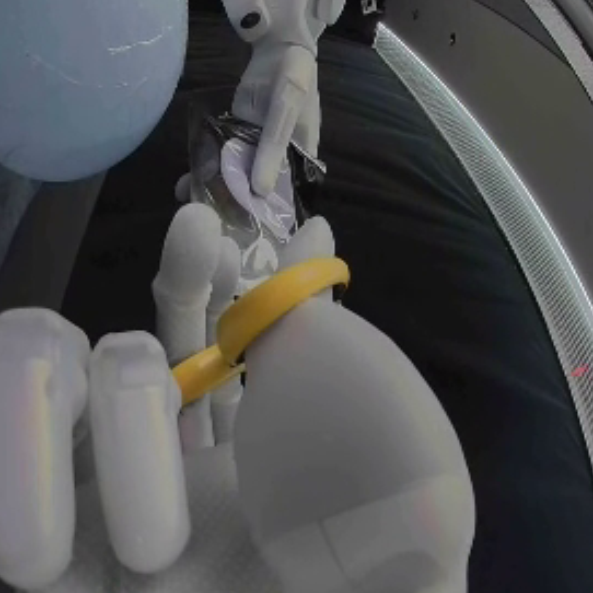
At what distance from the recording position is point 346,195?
1135mm

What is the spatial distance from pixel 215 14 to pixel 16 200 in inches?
104.56

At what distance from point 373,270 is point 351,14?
2.511 meters

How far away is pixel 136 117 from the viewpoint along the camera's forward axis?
14.9cm

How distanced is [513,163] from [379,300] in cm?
115.2

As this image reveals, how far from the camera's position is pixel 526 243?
124.7 centimetres

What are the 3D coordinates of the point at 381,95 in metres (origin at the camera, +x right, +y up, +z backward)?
(0.616, 1.126, -1.852)

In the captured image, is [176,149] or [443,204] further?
[443,204]

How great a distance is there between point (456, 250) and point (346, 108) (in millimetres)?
893

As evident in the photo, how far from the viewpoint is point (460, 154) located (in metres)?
1.657

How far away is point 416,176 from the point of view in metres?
1.393

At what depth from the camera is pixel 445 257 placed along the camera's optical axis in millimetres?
1135

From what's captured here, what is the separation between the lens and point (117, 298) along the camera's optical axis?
0.661 m

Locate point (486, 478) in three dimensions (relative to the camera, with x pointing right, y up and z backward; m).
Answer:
(0.575, -0.422, -0.714)

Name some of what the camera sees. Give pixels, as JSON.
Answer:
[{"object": "packet", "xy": [276, 211]}, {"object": "balloon", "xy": [62, 7]}]

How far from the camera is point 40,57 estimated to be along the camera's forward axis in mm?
84

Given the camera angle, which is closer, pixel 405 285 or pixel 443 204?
pixel 405 285
